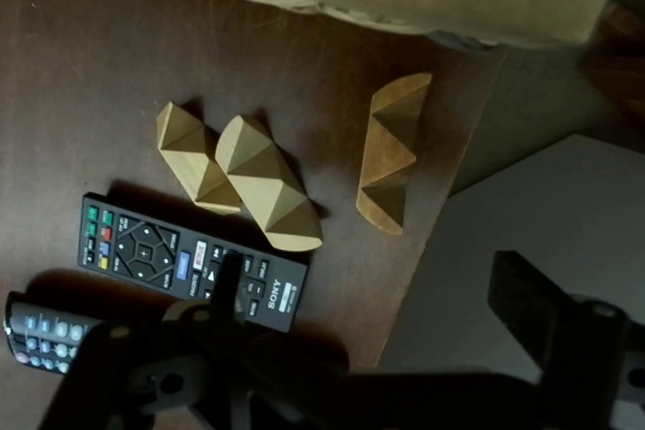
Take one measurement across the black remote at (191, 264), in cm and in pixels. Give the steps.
Real span ≈ 12.8 cm
Edges: (80, 227), (299, 300)
Span in the image = √((299 − 80)² + (300 − 227)²) = 231 px
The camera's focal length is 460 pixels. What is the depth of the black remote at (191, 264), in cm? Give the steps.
Depth = focal length × real span ÷ span in the image = 460 × 12.8 ÷ 231 = 25.5 cm
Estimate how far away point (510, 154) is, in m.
0.711
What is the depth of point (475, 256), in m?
0.551
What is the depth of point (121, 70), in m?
0.241
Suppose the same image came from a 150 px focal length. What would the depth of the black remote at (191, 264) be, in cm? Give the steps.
Depth = focal length × real span ÷ span in the image = 150 × 12.8 ÷ 231 = 8.3 cm
